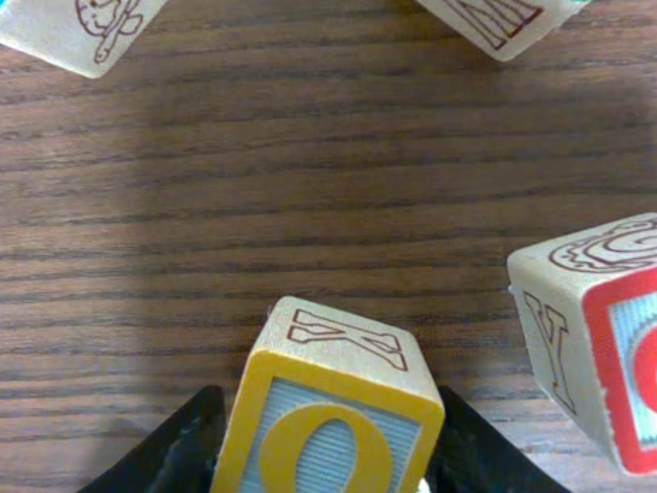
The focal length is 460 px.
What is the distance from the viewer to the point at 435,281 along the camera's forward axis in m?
0.093

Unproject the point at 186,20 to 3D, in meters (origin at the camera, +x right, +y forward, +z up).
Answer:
(-0.027, 0.088, 0.043)

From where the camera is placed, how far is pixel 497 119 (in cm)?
8.8

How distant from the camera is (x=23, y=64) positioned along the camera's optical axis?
9.0cm

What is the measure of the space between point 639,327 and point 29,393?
0.384 feet

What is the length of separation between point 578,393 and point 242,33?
86 millimetres

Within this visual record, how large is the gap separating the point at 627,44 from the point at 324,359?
8.0 centimetres

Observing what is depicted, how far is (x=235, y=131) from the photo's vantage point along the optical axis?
9.0 cm

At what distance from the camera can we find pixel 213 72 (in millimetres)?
89

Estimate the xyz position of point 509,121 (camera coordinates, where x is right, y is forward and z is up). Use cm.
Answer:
(3.4, 8.8, 2.4)

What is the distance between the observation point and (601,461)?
97 mm

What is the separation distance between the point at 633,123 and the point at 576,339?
0.047 metres

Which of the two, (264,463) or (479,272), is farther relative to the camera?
(479,272)

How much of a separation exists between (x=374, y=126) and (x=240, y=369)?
0.057 meters

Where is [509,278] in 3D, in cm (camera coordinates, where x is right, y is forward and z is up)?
(3.6, 9.2, -0.6)

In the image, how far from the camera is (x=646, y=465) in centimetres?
6.5

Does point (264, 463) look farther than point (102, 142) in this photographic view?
No

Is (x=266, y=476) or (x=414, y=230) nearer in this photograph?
(x=266, y=476)

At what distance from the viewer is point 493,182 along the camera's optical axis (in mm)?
90

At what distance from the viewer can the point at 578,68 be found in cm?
8.6
